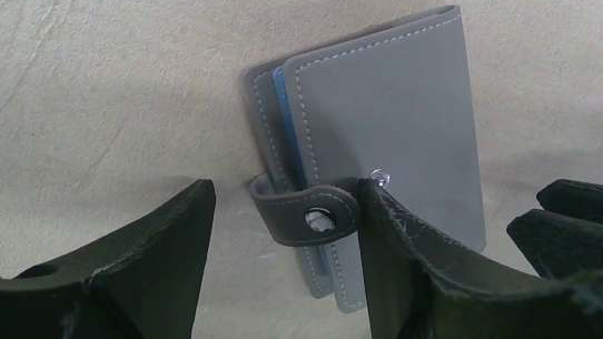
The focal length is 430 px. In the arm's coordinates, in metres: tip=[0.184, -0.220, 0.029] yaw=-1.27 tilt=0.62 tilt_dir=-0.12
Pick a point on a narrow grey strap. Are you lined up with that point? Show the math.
Narrow grey strap: at (288, 212)
Going straight down, the gripper lands at: (284, 188)
Gap right in the image: about -0.002 m
Gap up in the image: about 0.000 m
Image right, in the arm's axes = (cos(yaw), sin(yaw)) = (cos(-1.27), sin(-1.27)) = (0.296, -0.955)
Image up, in the arm's axes = (-sin(yaw), cos(yaw)) = (0.955, 0.296)
Move = gap right * image right + gap up * image up = -0.002 * (0.296, -0.955) + 0.000 * (0.955, 0.296) = (-0.001, 0.002) m
New position = tip + move = (0.184, -0.220) + (-0.001, 0.002) = (0.183, -0.218) m
Length of the move = sqrt((-0.001)^2 + 0.002^2) = 0.002 m
Lined up (within 0.02 m)? 0.002 < 0.02, so yes
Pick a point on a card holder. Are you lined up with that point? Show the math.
Card holder: at (367, 103)
Going straight down, the gripper lands at: (284, 188)
Gap right in the image: about 0.028 m
Gap up in the image: about 0.029 m
Image right, in the arm's axes = (cos(yaw), sin(yaw)) = (cos(-1.27), sin(-1.27)) = (0.296, -0.955)
Image up, in the arm's axes = (-sin(yaw), cos(yaw)) = (0.955, 0.296)
Move = gap right * image right + gap up * image up = 0.028 * (0.296, -0.955) + 0.029 * (0.955, 0.296) = (0.036, -0.018) m
New position = tip + move = (0.184, -0.220) + (0.036, -0.018) = (0.220, -0.238) m
Length of the move = sqrt(0.036^2 + (-0.018)^2) = 0.040 m
Lined up (within 0.02 m)? 0.040 >= 0.02, so no
